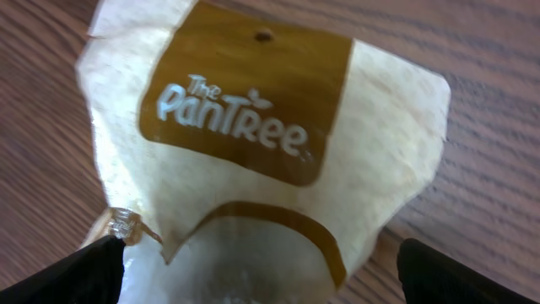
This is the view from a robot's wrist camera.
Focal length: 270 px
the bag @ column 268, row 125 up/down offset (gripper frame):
40 mm up
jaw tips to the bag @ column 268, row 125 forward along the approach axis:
18 mm
